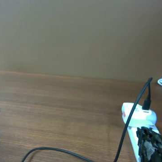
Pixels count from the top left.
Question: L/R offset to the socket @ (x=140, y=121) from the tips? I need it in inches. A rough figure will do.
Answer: Right: 6 in.

